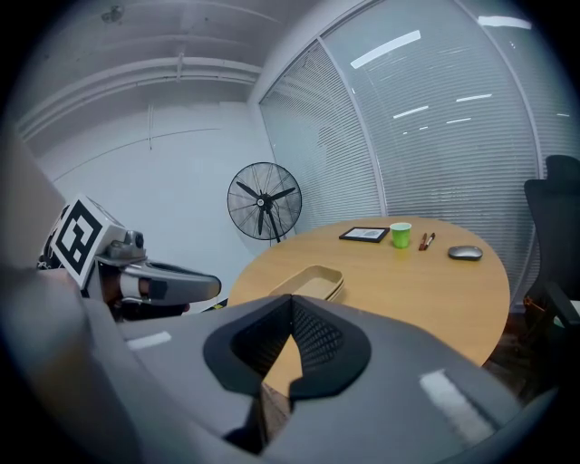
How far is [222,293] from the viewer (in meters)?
1.436

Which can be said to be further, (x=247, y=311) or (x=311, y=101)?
(x=311, y=101)

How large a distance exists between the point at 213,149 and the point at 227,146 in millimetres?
169

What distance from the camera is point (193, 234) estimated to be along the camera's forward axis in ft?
4.167

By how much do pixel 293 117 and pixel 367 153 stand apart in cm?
85.5

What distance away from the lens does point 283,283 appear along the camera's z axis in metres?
0.318

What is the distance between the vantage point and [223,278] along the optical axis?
1450 mm

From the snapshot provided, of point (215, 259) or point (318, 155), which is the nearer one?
point (318, 155)

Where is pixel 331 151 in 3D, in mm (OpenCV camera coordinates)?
(320, -626, 1031)

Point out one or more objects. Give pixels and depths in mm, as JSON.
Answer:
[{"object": "container", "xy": [312, 283], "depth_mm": 351}]

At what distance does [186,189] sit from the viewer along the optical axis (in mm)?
1217

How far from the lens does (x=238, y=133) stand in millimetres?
1497

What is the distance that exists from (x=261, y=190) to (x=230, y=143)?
0.823m

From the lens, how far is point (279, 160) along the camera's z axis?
5.011 feet

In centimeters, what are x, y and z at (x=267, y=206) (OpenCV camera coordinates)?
(-24.9, -21.0, 134.6)

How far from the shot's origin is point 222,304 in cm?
139.3

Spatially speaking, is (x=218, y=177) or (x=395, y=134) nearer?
(x=395, y=134)

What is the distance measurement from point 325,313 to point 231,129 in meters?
2.057
